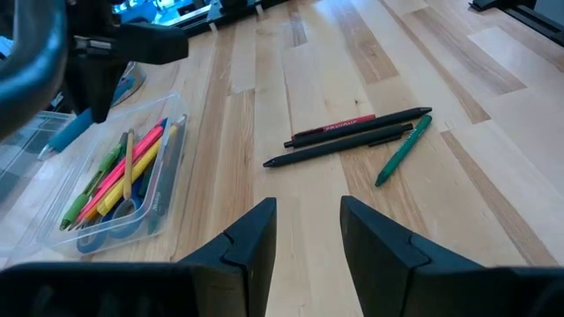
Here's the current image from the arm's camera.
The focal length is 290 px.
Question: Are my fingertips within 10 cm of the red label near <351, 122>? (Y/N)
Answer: N

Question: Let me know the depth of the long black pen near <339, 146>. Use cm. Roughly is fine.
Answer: 27

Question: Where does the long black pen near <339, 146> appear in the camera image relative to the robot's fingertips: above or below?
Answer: above

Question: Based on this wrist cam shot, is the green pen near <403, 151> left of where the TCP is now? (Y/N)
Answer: N

